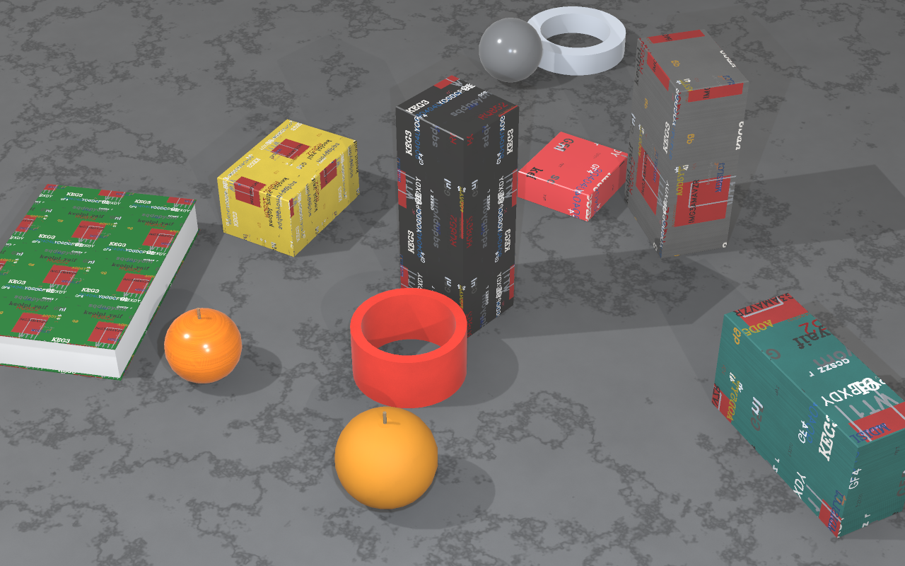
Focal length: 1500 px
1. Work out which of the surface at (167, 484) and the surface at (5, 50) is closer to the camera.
The surface at (167, 484) is nearer.
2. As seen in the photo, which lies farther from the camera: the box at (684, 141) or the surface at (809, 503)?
I think the box at (684, 141).
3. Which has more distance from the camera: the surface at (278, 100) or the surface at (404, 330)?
The surface at (278, 100), by depth.
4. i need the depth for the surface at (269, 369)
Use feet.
Looks like 4.0 ft.
